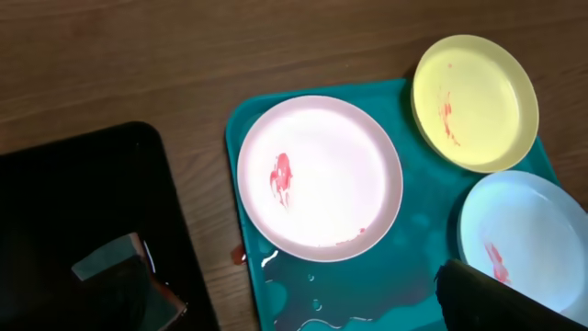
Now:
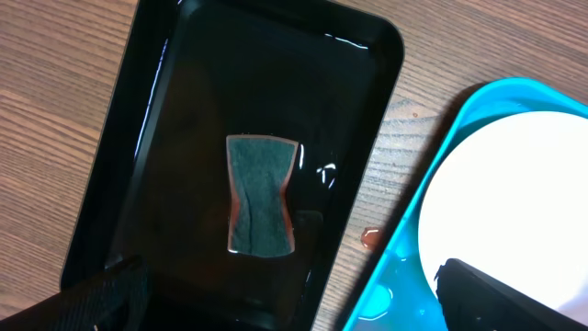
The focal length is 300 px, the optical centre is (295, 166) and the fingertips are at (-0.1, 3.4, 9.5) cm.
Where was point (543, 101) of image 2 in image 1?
[270, 103]
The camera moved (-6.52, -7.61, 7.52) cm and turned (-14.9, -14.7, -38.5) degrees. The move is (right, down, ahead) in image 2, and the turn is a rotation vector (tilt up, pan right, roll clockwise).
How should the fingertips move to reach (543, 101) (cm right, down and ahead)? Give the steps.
Same point in image 1: (270, 103)
Lens distortion: small
Corrected for the turn = (270, 103) rotated by (14.9, 14.7, 38.5) degrees = (422, 42)
Parallax in x = 422 − 543 = -121 px
Pixels from centre = 422 − 295 = 127 px
Depth = (focal length × move right − pixels from centre × move ahead) / parallax = (300 × (-6.52) − 127 × 7.52) / (-121) = (-1956 − 955.04) / (-121) = -2911.04 / (-121) = 24.1 cm
Right of the camera ≈ 20.2 cm
Down from the camera ≈ -5.3 cm
From the fingertips = (right, down, depth) − fingertips = (20.2, -5.3, 24.1) − (-0.1, 3.4, 9.5) = (20.3, -8.7, 14.6) cm
Would the fingertips close on that exact spot? no
